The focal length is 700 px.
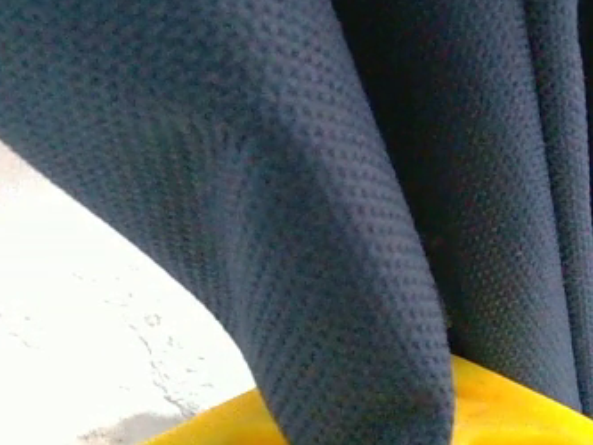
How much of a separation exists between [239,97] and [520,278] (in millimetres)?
49

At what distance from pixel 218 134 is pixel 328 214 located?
0.010 meters

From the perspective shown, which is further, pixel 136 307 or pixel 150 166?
pixel 136 307

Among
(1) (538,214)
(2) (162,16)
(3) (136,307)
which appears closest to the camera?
(2) (162,16)

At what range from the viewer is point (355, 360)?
59 mm

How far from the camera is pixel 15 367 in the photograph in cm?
17.7

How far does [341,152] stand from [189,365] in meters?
0.168

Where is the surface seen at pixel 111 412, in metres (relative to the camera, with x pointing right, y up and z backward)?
(-0.049, -0.051, -0.198)

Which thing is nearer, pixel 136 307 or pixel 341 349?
pixel 341 349

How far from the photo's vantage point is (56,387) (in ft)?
0.608

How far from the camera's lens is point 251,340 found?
63mm

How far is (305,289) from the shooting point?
0.057 m

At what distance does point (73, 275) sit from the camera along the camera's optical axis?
179 millimetres

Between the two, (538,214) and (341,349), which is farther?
(538,214)

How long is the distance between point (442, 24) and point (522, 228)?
2.7 cm

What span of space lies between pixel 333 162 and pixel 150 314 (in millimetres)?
152

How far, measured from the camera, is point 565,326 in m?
0.094

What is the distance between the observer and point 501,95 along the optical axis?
0.073m

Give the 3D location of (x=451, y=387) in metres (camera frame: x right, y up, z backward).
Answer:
(0.014, -0.014, -0.061)

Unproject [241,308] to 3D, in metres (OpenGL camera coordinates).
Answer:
(-0.005, -0.007, -0.062)

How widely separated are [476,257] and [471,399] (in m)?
0.017

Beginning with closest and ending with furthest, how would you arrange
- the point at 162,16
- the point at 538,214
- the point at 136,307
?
the point at 162,16 < the point at 538,214 < the point at 136,307

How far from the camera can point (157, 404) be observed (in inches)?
8.19
